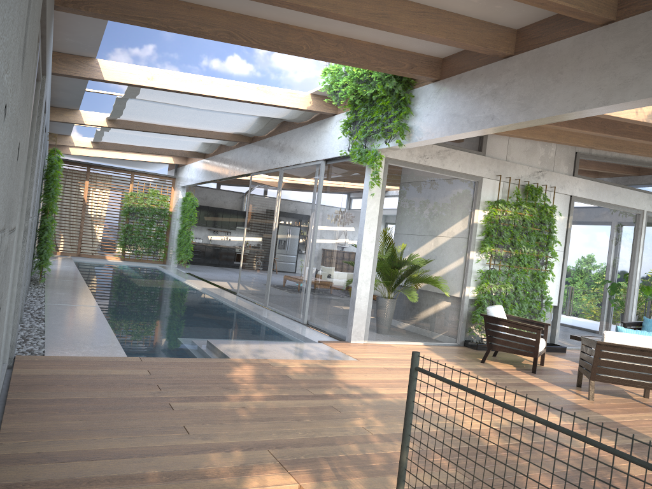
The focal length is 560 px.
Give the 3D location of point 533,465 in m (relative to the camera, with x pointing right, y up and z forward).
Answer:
(1.40, -1.50, 3.82)

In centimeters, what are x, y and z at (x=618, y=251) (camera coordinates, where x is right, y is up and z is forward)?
(537, -13, 1036)

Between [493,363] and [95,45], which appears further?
[493,363]

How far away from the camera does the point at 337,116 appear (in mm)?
8988

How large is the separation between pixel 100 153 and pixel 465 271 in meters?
13.1

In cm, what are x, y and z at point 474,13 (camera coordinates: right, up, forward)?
(139, 216, 528)

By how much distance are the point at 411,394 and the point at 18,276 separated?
3.83m

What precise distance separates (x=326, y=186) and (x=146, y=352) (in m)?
4.24

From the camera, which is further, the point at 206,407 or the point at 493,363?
the point at 493,363

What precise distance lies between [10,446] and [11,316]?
1870mm

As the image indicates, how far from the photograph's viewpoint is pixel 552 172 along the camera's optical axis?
943 cm

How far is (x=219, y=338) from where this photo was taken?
755 cm

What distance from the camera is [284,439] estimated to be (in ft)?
12.3

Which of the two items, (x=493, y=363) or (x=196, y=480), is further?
(x=493, y=363)

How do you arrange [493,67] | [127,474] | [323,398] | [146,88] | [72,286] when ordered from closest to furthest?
[127,474]
[323,398]
[493,67]
[146,88]
[72,286]

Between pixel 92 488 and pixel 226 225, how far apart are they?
19773 mm

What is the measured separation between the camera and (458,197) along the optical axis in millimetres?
8649

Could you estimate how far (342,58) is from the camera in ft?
20.0

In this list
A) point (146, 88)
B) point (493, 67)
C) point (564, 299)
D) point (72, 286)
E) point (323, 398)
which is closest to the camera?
point (323, 398)

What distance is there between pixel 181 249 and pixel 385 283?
1169 cm

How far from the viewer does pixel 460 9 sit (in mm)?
5206

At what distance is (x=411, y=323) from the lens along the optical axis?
27.5ft

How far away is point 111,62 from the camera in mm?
7510
